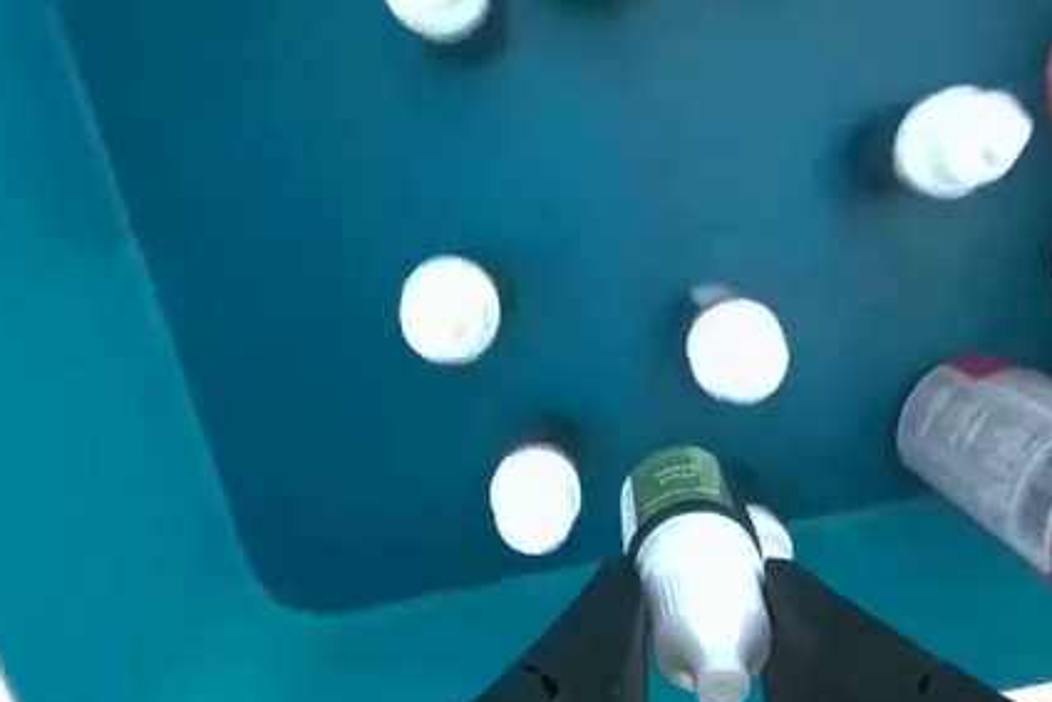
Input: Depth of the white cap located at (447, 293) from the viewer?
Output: 5.7 in
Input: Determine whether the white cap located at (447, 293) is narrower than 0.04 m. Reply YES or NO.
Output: YES
